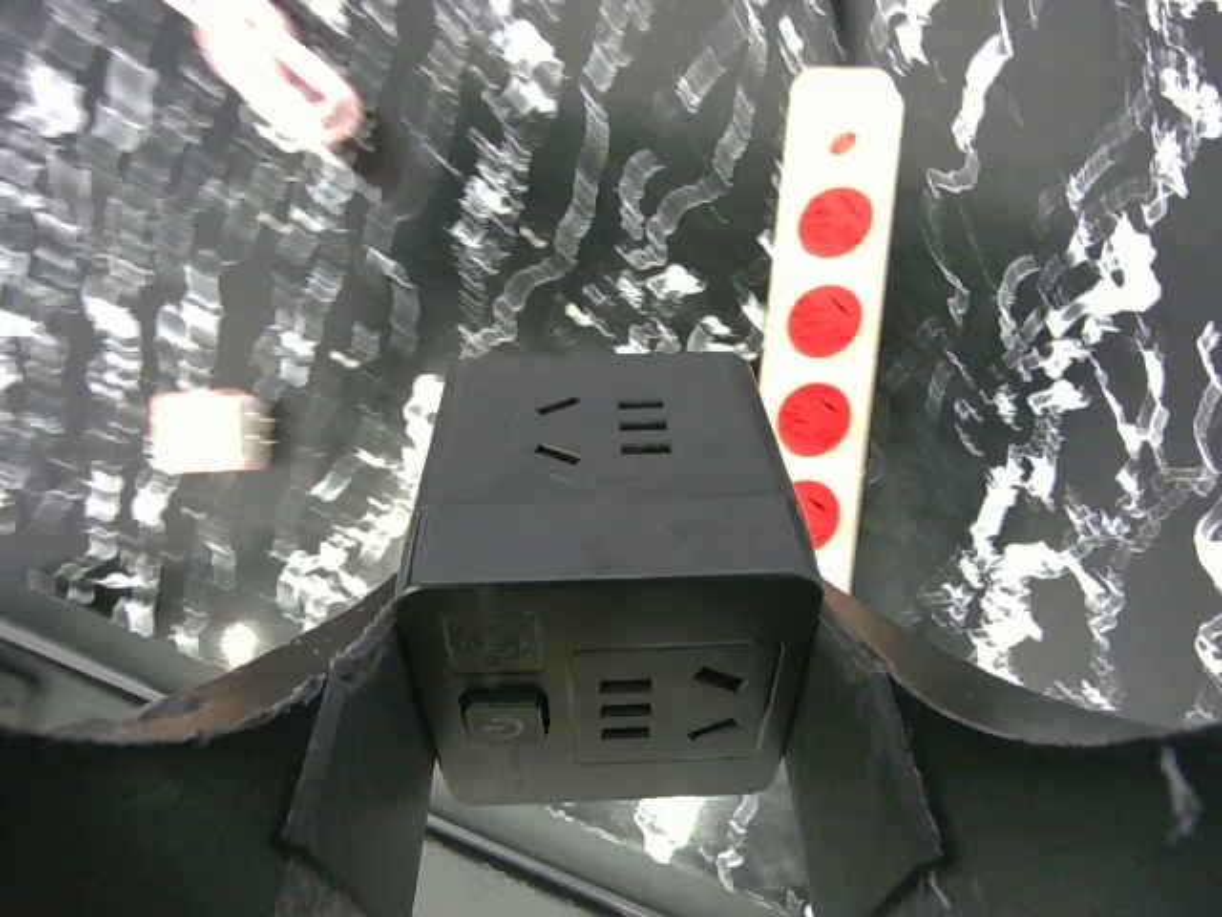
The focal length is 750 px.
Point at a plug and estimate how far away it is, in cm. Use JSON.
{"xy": [613, 593], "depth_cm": 9.9}
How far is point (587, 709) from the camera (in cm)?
11.2
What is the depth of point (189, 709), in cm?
7.3
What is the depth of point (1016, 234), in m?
0.345
